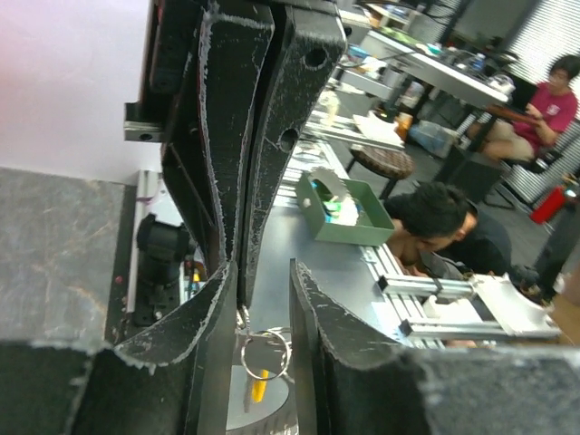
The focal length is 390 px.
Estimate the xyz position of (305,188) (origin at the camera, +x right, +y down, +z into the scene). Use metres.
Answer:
(0.036, -0.069, 0.949)

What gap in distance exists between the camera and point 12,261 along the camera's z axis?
570 mm

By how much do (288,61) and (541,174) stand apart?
439.0 centimetres

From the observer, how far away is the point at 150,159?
826 mm

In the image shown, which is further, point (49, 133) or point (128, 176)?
point (128, 176)

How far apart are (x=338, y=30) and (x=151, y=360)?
118 millimetres

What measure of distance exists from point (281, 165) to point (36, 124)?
75.3 centimetres

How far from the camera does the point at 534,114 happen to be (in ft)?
10.33

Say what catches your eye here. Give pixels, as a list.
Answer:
- yellow key (259, 389)

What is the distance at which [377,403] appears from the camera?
4.5 centimetres

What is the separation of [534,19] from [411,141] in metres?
1.68

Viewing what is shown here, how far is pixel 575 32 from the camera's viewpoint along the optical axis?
3.77m

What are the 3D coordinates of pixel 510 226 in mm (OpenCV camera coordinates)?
(1872, 73, 3426)

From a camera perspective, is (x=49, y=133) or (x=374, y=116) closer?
(x=49, y=133)

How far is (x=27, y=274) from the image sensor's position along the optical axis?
1.847 feet

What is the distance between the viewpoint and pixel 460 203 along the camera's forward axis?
4.244 feet

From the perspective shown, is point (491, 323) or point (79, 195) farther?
point (491, 323)

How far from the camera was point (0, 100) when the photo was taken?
67.5 cm
